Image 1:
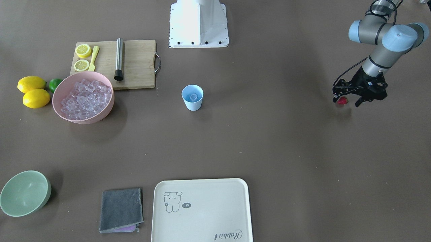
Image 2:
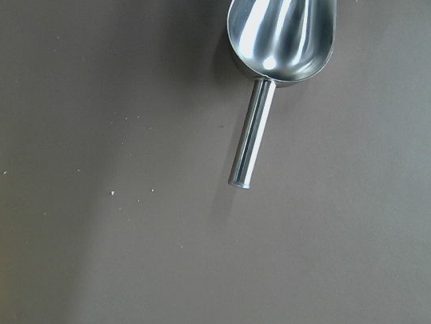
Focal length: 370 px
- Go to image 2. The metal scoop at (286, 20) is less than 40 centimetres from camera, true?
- yes
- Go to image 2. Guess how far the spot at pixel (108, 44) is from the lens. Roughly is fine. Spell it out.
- thirty-four centimetres
